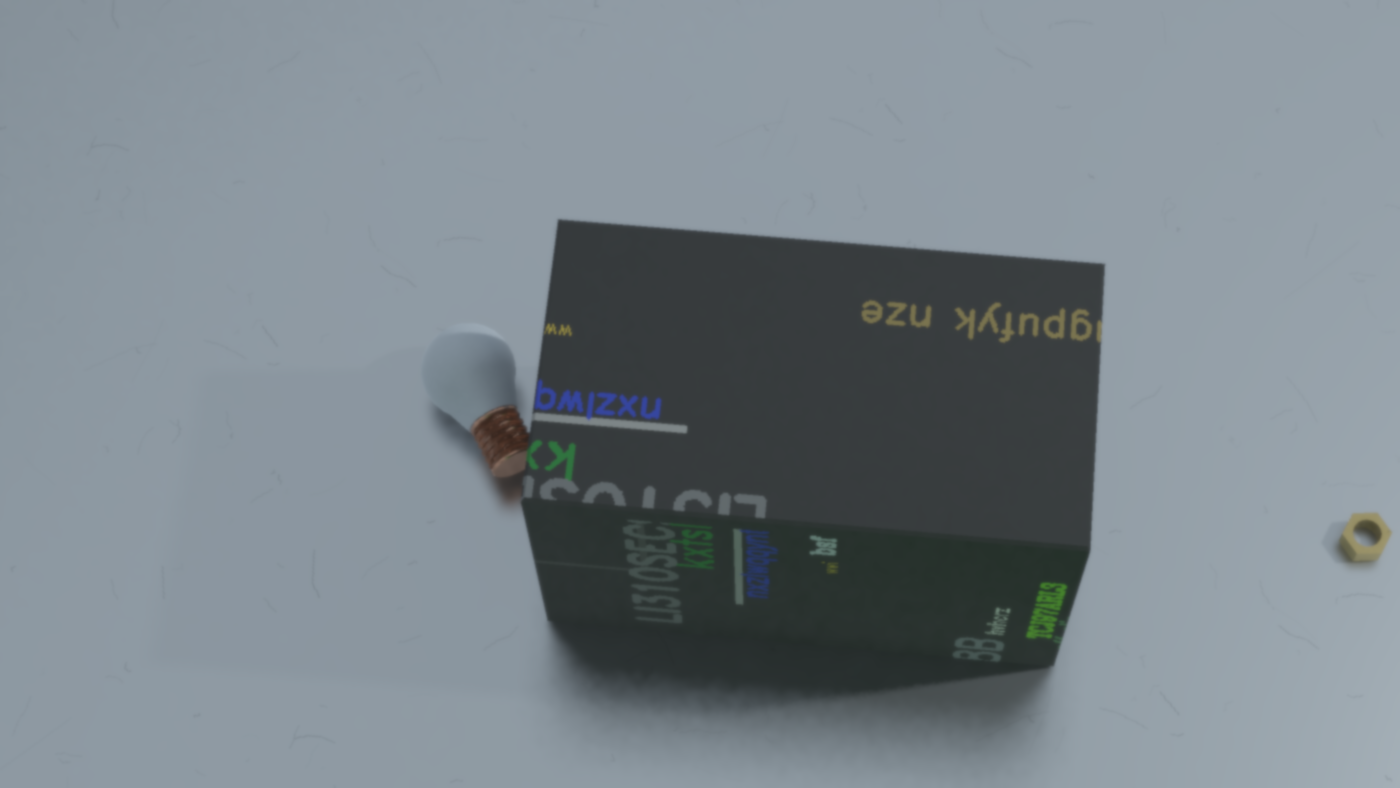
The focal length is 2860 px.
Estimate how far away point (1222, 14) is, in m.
0.692
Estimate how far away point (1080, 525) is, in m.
0.560
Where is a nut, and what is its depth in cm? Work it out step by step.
Location: (1375, 527)
Edge pixels: (1353, 560), (1377, 512)
Size in pixels = √((1377 − 1353)² + (560 − 512)²) = 54 px
Actual size ≈ 1.2 cm
Distance = focal length × actual size ÷ size in pixels = 2860 × 1.2 ÷ 54 = 63.6 cm
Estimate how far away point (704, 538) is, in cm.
57.4
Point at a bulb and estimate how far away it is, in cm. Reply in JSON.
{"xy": [478, 391], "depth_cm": 63.8}
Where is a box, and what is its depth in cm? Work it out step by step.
Location: (814, 441)
Edge pixels: (531, 420), (1094, 466)
Size in pixels = √((1094 − 531)² + (466 − 420)²) = 565 px
Actual size ≈ 11.2 cm
Distance = focal length × actual size ÷ size in pixels = 2860 × 11.2 ÷ 565 = 56.7 cm
